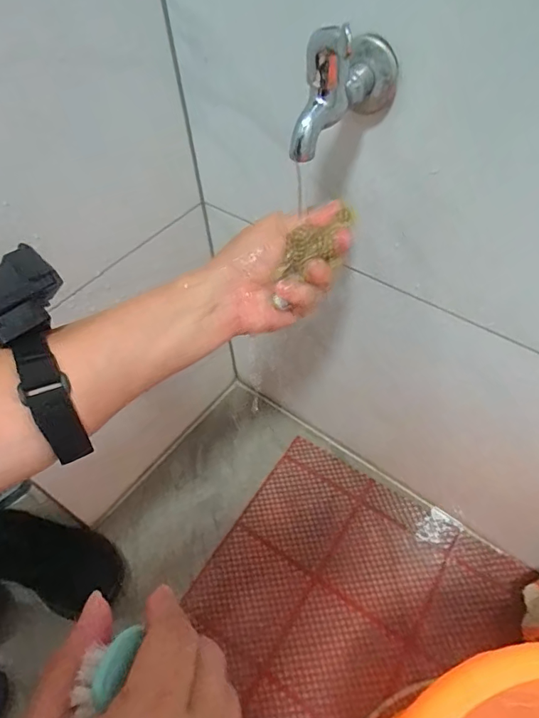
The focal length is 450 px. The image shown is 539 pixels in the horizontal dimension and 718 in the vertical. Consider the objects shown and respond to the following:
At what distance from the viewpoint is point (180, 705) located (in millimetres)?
156

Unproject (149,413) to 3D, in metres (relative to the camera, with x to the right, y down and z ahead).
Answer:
(-0.181, 0.082, 0.675)

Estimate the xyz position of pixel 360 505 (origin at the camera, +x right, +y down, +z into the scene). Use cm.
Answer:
(14.5, 23.2, 71.1)

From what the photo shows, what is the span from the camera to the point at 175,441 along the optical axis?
77.5 centimetres

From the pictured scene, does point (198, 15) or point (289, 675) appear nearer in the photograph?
point (198, 15)

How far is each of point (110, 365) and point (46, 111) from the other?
223mm

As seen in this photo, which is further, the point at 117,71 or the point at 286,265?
the point at 117,71

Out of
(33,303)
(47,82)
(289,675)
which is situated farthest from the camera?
(289,675)

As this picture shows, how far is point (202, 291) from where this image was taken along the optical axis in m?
0.338

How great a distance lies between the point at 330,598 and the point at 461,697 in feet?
1.189

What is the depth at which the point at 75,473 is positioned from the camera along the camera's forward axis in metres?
0.607

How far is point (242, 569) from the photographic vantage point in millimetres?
670

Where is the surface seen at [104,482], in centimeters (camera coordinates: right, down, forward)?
(-24.4, 18.2, 66.1)

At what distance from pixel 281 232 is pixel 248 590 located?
0.537m

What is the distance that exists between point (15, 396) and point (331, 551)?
0.543 meters

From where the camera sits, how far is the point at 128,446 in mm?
668

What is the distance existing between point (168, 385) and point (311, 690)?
453mm

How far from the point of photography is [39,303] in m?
0.287

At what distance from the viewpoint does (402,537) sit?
68.1cm

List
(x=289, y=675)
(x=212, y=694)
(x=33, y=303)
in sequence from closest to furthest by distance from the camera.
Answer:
(x=212, y=694) → (x=33, y=303) → (x=289, y=675)

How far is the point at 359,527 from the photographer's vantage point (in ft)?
2.262

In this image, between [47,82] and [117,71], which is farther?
[117,71]

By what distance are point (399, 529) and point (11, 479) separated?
1.887 feet
